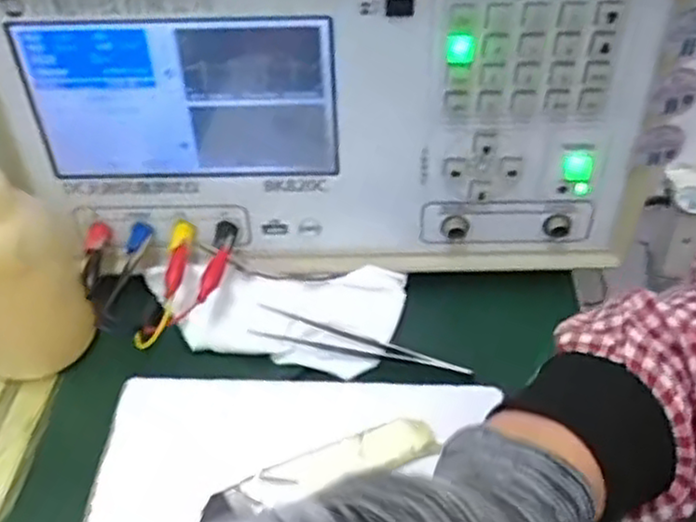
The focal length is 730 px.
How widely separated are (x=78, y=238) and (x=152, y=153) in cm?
8.0

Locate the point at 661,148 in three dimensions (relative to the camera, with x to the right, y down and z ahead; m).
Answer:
(0.162, -0.058, 0.376)

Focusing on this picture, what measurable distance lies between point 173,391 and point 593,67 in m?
0.264

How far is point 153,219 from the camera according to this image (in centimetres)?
42.4

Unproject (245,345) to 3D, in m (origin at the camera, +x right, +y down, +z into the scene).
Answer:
(-0.057, 0.047, 0.407)

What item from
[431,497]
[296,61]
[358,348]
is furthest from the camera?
[358,348]

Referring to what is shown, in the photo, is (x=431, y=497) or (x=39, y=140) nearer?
(x=431, y=497)

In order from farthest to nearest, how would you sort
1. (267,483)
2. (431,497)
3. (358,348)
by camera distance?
(358,348), (267,483), (431,497)

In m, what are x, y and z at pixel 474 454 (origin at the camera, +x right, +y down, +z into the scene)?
(0.047, 0.071, 0.269)

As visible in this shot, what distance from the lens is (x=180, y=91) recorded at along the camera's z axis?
1.225 feet

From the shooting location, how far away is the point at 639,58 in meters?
0.346

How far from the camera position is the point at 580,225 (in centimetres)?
42.0

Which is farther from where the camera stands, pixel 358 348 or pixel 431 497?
pixel 358 348

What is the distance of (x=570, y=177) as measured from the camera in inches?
15.77

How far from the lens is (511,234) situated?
42.6 centimetres

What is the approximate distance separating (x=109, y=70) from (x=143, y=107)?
2.5 centimetres

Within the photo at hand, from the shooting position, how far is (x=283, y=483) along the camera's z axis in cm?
32.7

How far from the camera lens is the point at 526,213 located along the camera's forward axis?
16.44 inches

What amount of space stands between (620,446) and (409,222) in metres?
0.217

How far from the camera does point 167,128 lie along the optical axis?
0.387 metres

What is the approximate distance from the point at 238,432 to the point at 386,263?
5.49 inches

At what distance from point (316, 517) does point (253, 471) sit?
0.157 m
